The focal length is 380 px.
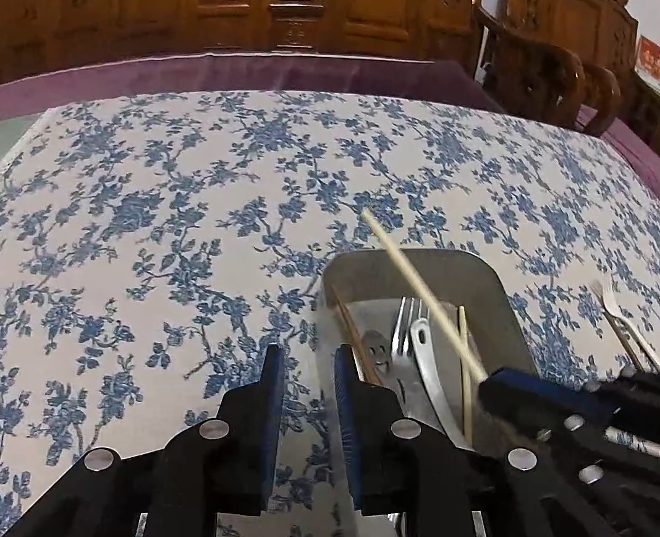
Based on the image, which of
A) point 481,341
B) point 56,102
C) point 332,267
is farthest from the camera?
point 56,102

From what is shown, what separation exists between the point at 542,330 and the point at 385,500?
277 millimetres

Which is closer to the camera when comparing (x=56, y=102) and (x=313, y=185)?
(x=313, y=185)

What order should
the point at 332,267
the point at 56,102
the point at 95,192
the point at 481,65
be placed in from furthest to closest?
the point at 481,65 > the point at 56,102 > the point at 95,192 > the point at 332,267

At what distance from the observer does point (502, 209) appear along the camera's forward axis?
15.23 inches

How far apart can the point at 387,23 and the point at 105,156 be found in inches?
38.70

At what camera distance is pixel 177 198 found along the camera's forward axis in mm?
339

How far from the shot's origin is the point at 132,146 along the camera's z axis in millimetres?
395

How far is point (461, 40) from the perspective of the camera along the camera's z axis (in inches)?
40.64

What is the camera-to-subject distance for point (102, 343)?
0.757 ft

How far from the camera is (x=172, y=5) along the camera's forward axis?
87.9 centimetres

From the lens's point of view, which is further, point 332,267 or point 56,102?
point 56,102

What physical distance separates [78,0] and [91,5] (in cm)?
6.2

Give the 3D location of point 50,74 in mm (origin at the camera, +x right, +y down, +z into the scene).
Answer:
(-901, -631, 865)

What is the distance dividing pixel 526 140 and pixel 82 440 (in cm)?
66.0

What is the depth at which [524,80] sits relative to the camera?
2.612 ft

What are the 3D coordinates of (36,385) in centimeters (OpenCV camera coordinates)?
(-20.3, 8.3, 19.8)

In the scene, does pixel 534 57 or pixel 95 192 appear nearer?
pixel 95 192

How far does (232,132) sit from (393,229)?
0.773 feet

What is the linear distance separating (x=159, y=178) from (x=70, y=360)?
0.212 meters

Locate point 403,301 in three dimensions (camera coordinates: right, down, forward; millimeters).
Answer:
(54, 24, 275)

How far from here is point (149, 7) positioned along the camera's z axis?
2.843ft

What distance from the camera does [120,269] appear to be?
0.275 metres
